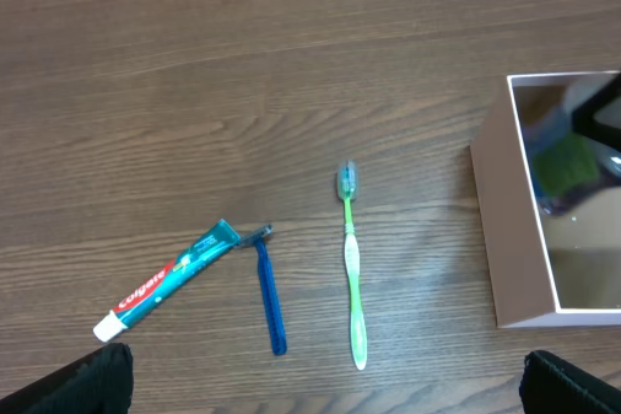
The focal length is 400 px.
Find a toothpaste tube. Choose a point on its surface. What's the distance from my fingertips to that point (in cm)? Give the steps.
Where the fingertips would meet: pixel (324, 363), depth ≈ 9.5 cm
Toothpaste tube: pixel (168, 283), depth ≈ 35.4 cm
Forward = object depth - fingertip depth = 35.4 - 9.5 = 25.9 cm
Right of the fingertips ≈ -14.1 cm
Down from the fingertips ≈ 2.1 cm
Straight-line distance = sqrt(forward^2 + right^2 + down^2) = sqrt(25.9^2 + (-14.1)^2 + 2.1^2) = 29.6 cm
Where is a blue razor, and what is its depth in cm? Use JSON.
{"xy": [269, 301], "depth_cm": 35.7}
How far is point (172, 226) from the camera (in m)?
0.390
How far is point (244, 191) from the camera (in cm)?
40.0
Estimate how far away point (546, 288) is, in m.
0.258
